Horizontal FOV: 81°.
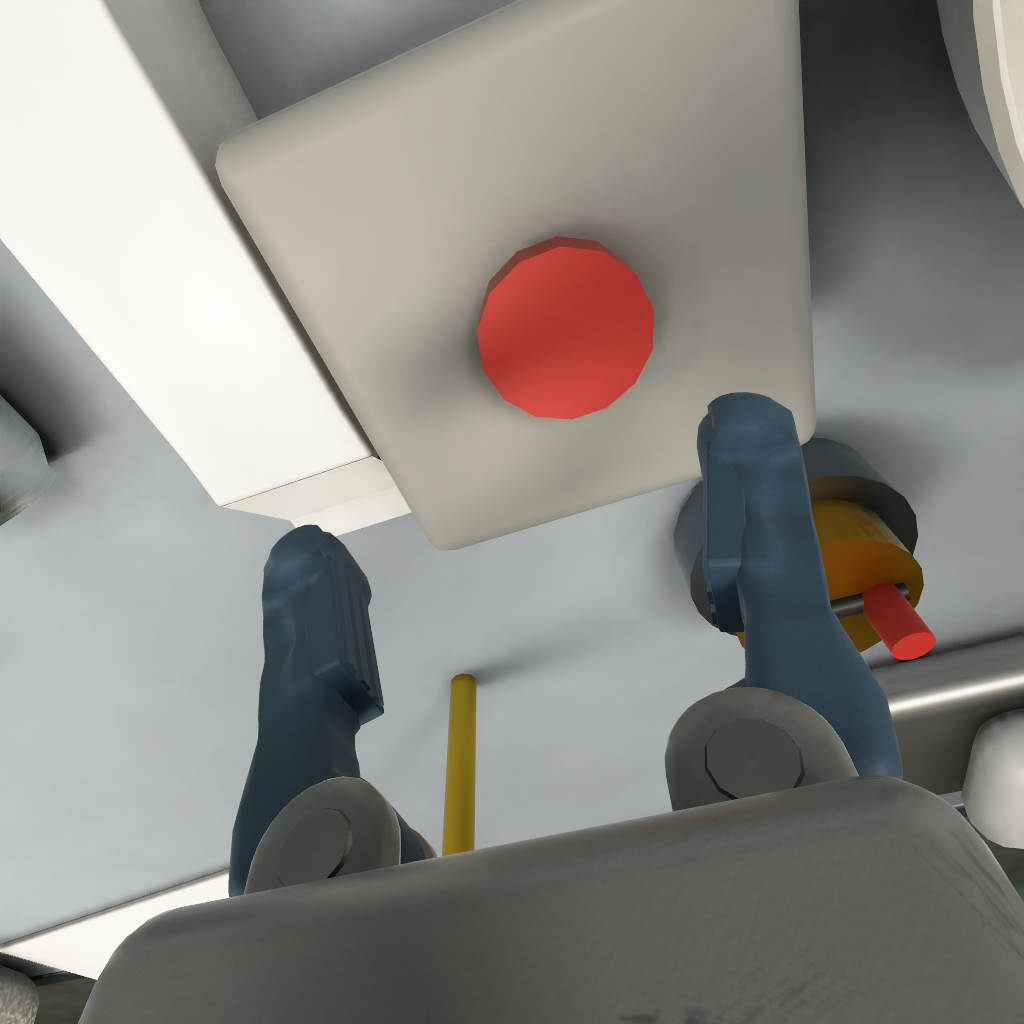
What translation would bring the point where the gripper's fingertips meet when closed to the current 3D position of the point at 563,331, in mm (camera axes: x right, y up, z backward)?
(11, 42, -22)

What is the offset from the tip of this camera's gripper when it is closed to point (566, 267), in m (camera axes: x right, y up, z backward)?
(0.011, 0.054, -0.013)

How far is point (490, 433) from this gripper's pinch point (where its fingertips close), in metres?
0.055

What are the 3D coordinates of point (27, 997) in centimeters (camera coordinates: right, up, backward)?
(-49.6, -49.7, -60.8)

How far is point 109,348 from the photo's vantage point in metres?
0.169

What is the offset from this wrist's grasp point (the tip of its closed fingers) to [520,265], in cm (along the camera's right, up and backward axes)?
(0.1, 5.4, -1.2)

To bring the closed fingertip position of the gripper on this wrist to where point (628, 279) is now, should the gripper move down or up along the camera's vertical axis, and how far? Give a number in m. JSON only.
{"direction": "up", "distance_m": 0.052}

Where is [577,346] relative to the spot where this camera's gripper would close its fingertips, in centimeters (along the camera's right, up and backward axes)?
(1.5, 3.9, -2.5)

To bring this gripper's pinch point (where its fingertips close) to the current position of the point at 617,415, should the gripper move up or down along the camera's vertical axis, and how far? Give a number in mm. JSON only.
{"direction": "up", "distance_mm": 26}

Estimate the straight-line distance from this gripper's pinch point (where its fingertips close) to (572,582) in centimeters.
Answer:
19.9

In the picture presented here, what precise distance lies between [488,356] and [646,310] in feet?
0.131

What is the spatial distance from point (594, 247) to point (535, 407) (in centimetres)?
4.1

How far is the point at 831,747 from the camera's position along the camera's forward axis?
5.9 cm

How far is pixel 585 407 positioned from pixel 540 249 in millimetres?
41

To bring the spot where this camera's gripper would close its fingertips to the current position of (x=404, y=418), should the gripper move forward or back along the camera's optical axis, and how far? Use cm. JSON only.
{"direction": "forward", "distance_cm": 4.6}

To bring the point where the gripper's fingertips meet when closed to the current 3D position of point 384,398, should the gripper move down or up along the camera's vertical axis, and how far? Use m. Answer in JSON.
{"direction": "up", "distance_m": 0.030}

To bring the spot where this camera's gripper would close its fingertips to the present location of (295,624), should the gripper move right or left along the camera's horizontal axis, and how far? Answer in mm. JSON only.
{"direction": "left", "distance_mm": 39}

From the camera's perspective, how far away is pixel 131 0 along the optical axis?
0.135 metres

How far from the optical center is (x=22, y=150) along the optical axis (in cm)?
14.0

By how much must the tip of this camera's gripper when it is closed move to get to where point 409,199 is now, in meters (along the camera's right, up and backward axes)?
(-0.025, 0.069, -0.012)
